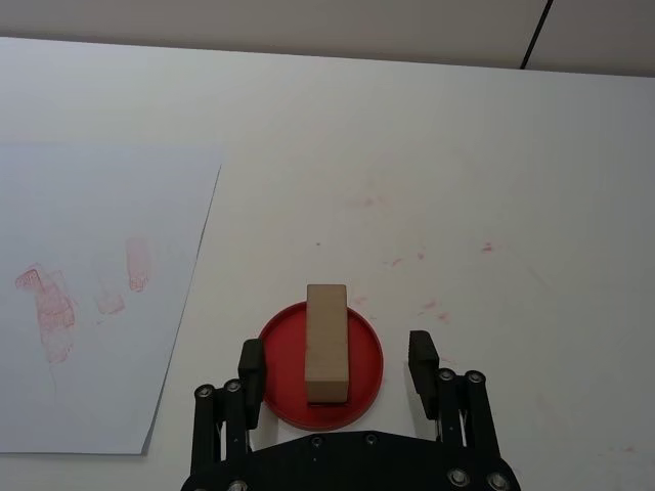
Seen from the camera, the spot at (168, 103) lies at a depth of 33 cm.
Going straight from the spot at (436, 79) to the spot at (465, 231) covers 17 cm.
Relative to the camera, the spot at (588, 61) is deeper than the spot at (204, 297) by 14 cm.
The distance separating the spot at (588, 61) and the spot at (619, 391) is roughly 31 cm.
The range from the camera to the spot at (619, 391) is 21 cm.
